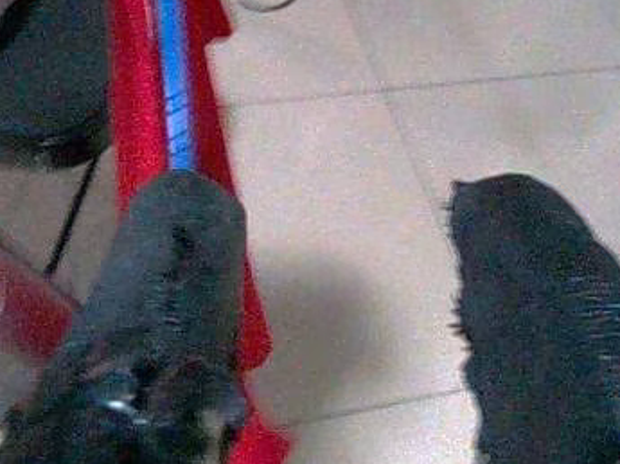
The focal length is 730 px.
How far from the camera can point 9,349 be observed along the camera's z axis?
0.489 metres

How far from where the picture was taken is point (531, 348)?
73 mm

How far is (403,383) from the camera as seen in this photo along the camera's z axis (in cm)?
100.4

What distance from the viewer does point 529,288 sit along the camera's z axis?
7.6 centimetres

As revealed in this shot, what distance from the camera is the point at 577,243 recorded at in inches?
3.15

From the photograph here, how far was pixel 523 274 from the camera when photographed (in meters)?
0.078

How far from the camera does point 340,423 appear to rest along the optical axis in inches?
38.09

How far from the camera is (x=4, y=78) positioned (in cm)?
76.9
